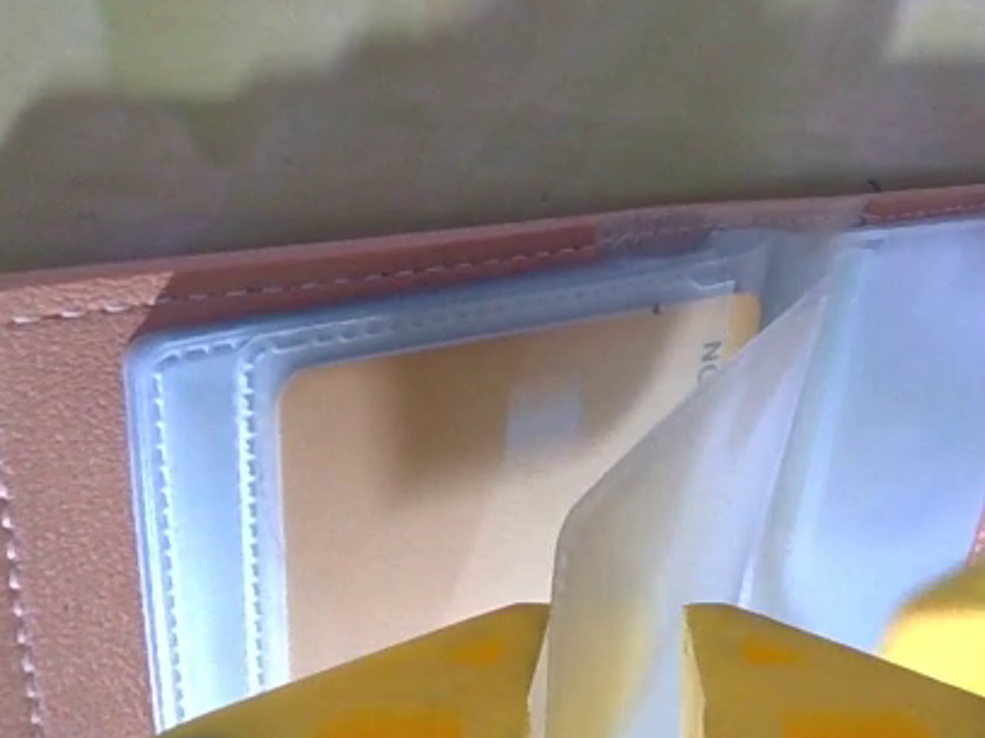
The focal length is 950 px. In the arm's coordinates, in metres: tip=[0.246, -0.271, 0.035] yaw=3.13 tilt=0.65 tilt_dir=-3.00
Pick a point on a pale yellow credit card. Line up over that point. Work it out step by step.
Pale yellow credit card: pixel (439, 465)
Spot straight below the gripper: (556, 533)
Offset right in the picture ~ -0.012 m
Offset up in the picture ~ 0.012 m
Picture right, in the arm's axes = (cos(yaw), sin(yaw)) = (cos(3.13), sin(3.13)) = (-1.000, 0.012)
Picture up, in the arm's axes = (-sin(yaw), cos(yaw)) = (-0.012, -1.000)
Move = offset right * picture right + offset up * picture up = -0.012 * (-1.000, 0.012) + 0.012 * (-0.012, -1.000) = (0.012, -0.012) m
Target = tip + move = (0.246, -0.271) + (0.012, -0.012) = (0.258, -0.283) m
Length of the move = sqrt(0.012**2 + (-0.012)**2) = 0.017 m
Lined up before the move (within 0.02 m)? 0.017 < 0.02, so yes
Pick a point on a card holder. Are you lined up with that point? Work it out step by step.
Card holder: pixel (127, 410)
Spot straight below the gripper: (556, 533)
Offset right in the picture ~ -0.037 m
Offset up in the picture ~ 0.026 m
Picture right, in the arm's axes = (cos(yaw), sin(yaw)) = (cos(3.13), sin(3.13)) = (-1.000, 0.012)
Picture up, in the arm's axes = (-sin(yaw), cos(yaw)) = (-0.012, -1.000)
Move = offset right * picture right + offset up * picture up = -0.037 * (-1.000, 0.012) + 0.026 * (-0.012, -1.000) = (0.037, -0.026) m
Target = tip + move = (0.246, -0.271) + (0.037, -0.026) = (0.283, -0.297) m
Length of the move = sqrt(0.037**2 + (-0.026)**2) = 0.045 m
Lined up (within 0.02 m)? 0.045 >= 0.02, so no
